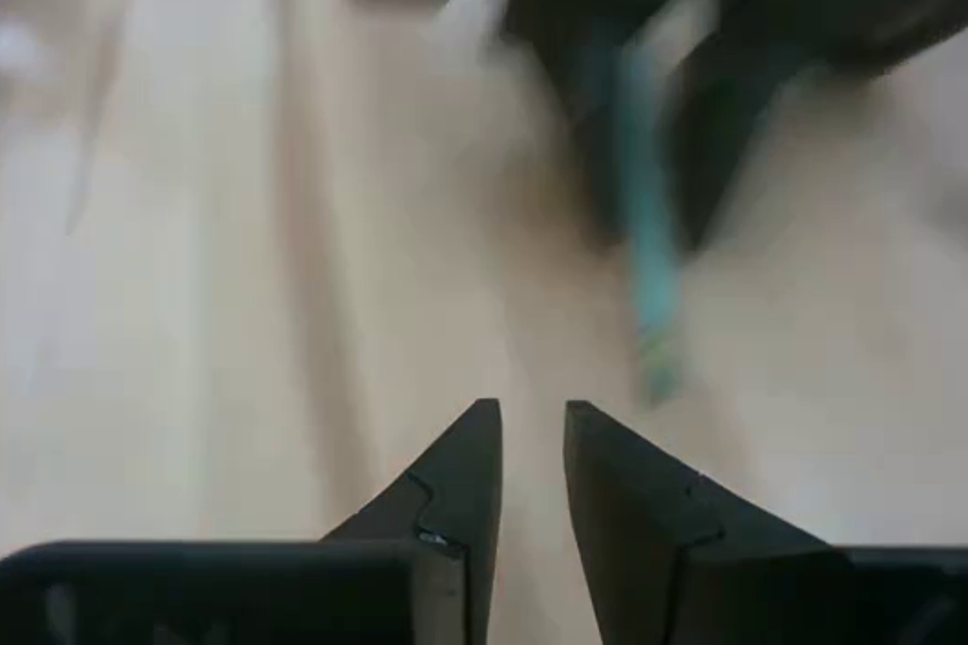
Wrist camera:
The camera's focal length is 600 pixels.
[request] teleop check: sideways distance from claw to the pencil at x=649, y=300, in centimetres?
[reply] right 3.8
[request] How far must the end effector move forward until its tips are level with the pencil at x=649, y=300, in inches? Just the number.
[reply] 2.6
